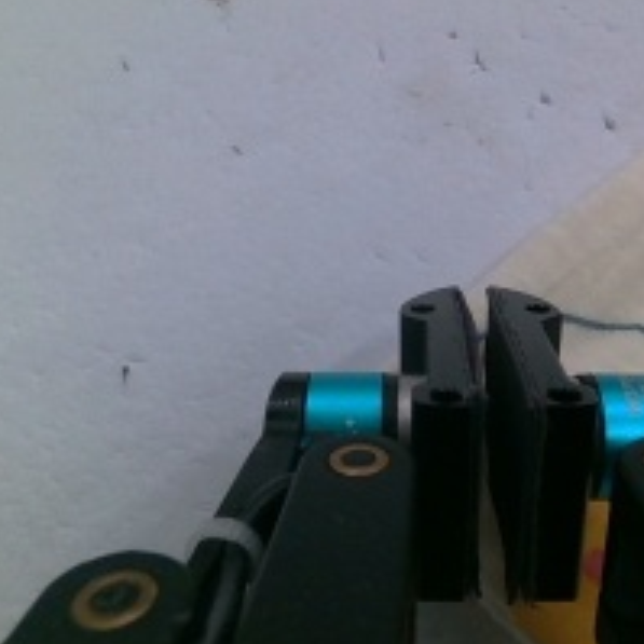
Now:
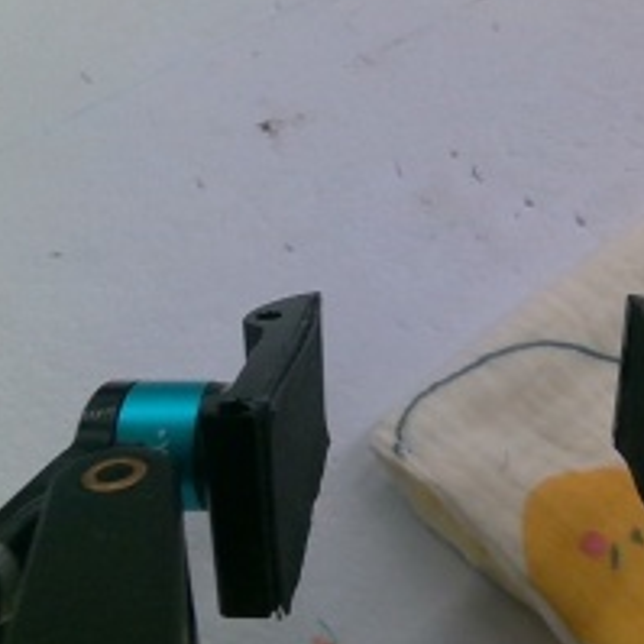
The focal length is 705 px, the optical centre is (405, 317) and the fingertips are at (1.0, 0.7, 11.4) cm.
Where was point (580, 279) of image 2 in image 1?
[603, 217]
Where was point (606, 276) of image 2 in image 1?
[633, 216]
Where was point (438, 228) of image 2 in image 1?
[430, 129]
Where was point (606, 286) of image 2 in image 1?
[631, 230]
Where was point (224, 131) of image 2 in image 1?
out of view
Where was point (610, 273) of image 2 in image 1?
[638, 211]
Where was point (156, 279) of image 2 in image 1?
[63, 188]
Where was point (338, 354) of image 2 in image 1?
[297, 291]
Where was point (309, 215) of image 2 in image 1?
[264, 108]
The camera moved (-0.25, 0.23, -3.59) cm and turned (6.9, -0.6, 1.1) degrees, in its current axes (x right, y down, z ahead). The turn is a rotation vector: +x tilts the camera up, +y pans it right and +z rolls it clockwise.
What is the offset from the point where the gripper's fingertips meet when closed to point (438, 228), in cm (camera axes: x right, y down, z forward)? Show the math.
Match in image 1: (430, 129)
Lens distortion: small
Without the rotation = (430, 129) rotated by (-6.9, 0.6, -1.1) degrees = (434, 217)
Shift in y = 217 - 228 = -11 px
Pixels from centre = 217 - 317 = -100 px
Depth = (focal length · move down - pixels from centre · move ahead) / shift = (705 · 0.23 - (-100) · (-3.59)) / (-11) = (162.15 - 359) / (-11) = -196.85 / (-11) = 17.9 cm
Right of the camera = (x - centre x) · depth / focal length = (438 - 405) · 17.9 / 705 = 0.8 cm
Down from the camera = (y - centre y) · depth / focal length = (228 - 317) · 17.9 / 705 = -2.3 cm
Offset = (right, down, depth) - fingertips = (0.8, -2.3, 17.9) - (1.0, 0.7, 11.4) = (-0.2, -3.0, 6.5) cm
Would the fingertips close on that exact spot? no
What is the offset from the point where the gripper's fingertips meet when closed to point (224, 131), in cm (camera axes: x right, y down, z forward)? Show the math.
Match in image 1: out of view, so can't triangulate
Depth by eye ≈ 19.4 cm
Right of the camera = (x - centre x) · depth / focal length = (224 - 405) · 19.4 / 705 = -5.0 cm
Down from the camera = (y - centre y) · depth / focal length = (131 - 317) · 19.4 / 705 = -5.1 cm
Offset = (right, down, depth) - fingertips = (-5.0, -5.1, 19.4) - (1.0, 0.7, 11.4) = (-6.0, -5.8, 8.0) cm
Would the fingertips close on that exact spot? no
